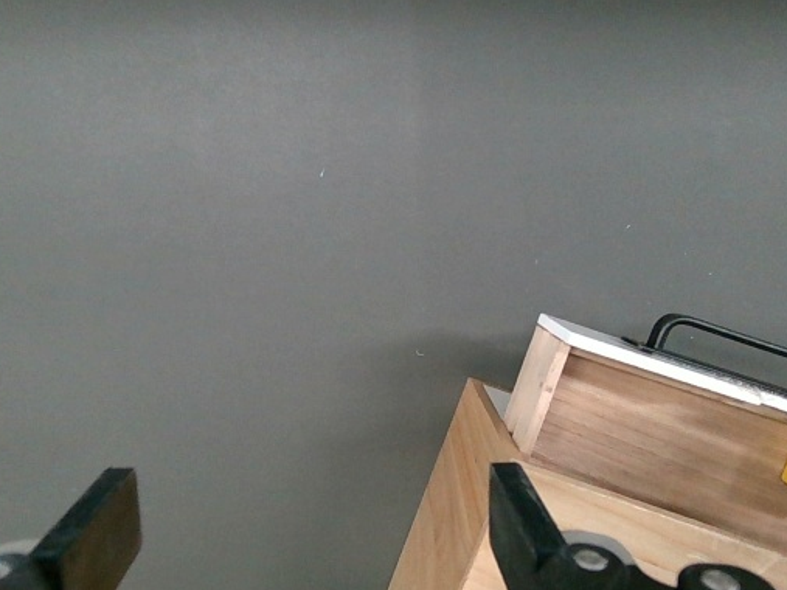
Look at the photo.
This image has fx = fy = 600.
To be level with the long black bar handle, the gripper must still advance 299 mm.
Taken left-right from the claw, the long black bar handle is located 255 mm to the right.
